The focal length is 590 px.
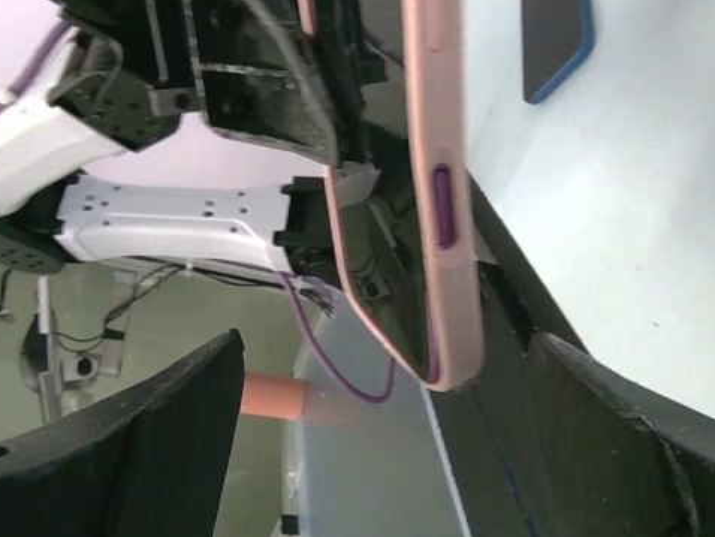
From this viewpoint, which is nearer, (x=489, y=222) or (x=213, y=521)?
(x=213, y=521)

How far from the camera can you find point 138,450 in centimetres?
8.7

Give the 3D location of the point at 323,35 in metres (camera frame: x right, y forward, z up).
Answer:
(-0.010, 0.174, 0.069)

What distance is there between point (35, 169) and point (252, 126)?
0.904 ft

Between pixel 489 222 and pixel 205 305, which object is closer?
pixel 489 222

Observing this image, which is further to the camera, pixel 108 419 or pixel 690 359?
pixel 690 359

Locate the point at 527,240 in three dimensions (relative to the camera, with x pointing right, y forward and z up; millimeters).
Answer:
(126, 427, 21)

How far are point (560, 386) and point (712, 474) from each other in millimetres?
57

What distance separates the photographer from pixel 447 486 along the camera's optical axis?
0.449 m

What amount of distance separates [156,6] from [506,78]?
1.217ft

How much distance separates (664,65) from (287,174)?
57.3 cm

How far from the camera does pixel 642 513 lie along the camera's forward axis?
0.079 metres

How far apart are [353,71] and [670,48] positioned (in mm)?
247

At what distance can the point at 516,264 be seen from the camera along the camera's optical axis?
17.50 inches

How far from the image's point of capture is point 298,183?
0.501m

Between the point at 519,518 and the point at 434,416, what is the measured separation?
0.150 metres

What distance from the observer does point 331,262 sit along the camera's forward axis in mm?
480

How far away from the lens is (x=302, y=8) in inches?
6.87

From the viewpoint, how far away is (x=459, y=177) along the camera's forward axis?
0.126m

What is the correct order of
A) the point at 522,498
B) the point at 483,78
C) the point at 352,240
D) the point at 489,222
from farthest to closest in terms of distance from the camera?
1. the point at 483,78
2. the point at 489,222
3. the point at 522,498
4. the point at 352,240

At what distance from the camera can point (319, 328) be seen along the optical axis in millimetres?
960

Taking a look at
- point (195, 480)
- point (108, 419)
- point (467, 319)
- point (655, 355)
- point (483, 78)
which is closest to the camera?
point (108, 419)

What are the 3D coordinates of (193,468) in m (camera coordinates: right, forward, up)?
(-0.031, 0.110, -0.038)
